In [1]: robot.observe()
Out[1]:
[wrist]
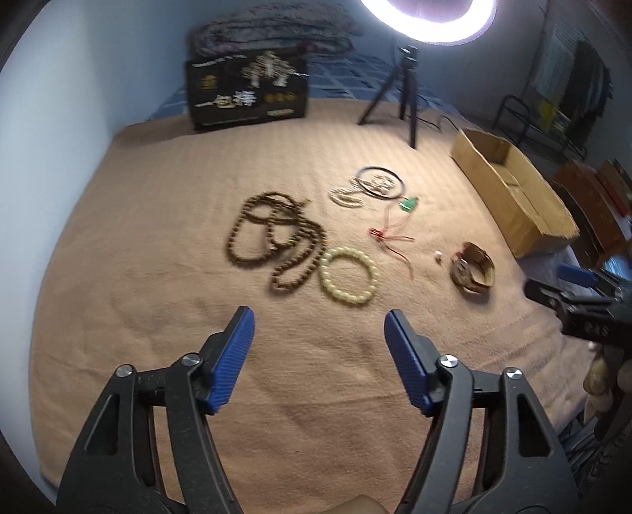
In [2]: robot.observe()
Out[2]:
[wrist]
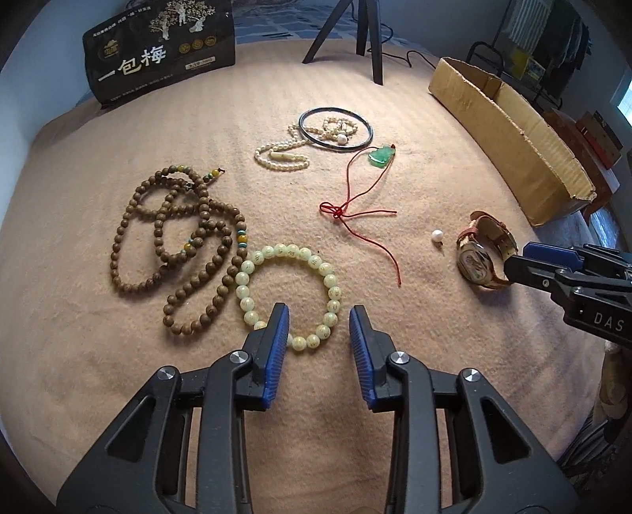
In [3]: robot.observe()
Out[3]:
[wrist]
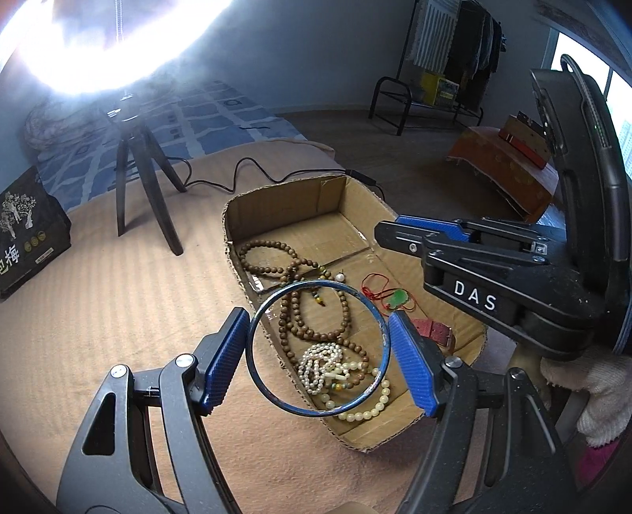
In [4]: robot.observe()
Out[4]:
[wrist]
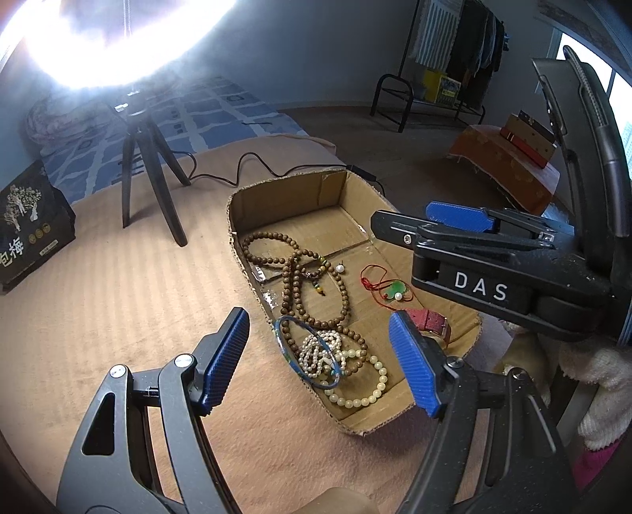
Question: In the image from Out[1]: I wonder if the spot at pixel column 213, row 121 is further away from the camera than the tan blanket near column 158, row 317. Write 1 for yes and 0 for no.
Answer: 1

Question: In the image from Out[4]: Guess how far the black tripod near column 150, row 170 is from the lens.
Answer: Looks like 0.227 m.

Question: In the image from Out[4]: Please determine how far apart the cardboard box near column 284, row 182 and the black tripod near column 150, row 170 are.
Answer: Straight line: 0.168 m.

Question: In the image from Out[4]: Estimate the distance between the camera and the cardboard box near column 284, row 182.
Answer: Around 0.281 m.

